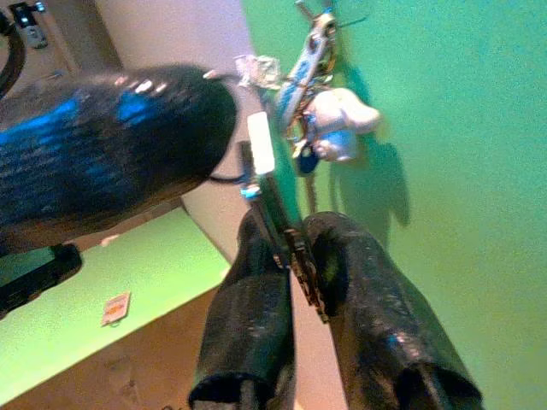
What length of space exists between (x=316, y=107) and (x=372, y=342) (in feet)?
0.45

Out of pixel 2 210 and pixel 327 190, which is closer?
pixel 2 210

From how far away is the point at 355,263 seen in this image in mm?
69

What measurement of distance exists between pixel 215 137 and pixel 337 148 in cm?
12.8

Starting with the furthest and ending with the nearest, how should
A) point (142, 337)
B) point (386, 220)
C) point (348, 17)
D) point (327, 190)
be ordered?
point (142, 337), point (327, 190), point (386, 220), point (348, 17)

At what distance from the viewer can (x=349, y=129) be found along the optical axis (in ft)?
0.56

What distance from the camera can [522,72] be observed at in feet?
0.37

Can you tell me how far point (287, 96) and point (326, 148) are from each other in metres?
0.04

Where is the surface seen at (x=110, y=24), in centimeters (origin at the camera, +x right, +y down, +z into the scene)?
(-40.2, -43.8, 85.0)

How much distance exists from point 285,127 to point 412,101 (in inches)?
2.70

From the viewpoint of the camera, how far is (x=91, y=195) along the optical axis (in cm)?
5.9

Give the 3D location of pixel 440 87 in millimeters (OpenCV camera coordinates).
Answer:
(68, -46, 140)

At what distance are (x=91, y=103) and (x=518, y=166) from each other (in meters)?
0.14

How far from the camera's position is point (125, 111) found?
2.12 inches

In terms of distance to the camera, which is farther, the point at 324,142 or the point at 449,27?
the point at 324,142

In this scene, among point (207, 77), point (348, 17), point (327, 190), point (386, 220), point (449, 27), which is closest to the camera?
point (207, 77)

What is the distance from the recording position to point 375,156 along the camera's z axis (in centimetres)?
19.0

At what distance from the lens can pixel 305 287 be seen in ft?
0.26

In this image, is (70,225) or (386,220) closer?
(70,225)

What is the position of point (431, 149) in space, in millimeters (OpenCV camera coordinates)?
(72, -24, 156)

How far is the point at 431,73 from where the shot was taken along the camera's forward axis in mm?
141

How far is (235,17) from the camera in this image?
264 mm

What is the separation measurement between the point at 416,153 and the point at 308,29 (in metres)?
0.09
